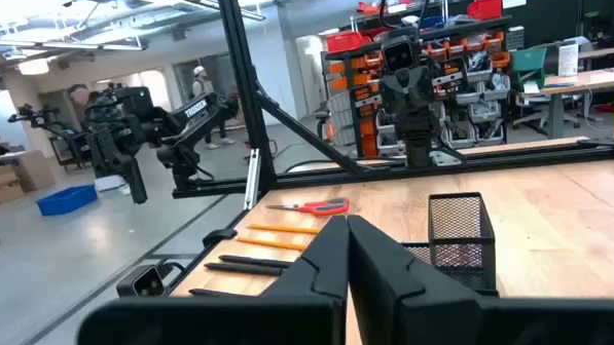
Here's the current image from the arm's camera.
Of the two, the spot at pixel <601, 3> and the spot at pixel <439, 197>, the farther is the spot at pixel <601, 3>.
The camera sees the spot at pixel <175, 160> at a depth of 83.3 centimetres.
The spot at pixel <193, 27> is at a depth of 470.6 centimetres.
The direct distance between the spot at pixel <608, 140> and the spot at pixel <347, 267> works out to 82.7 centimetres.
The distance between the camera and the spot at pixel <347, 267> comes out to 7.3 centimetres.
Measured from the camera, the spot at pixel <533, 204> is 50.4 centimetres away.
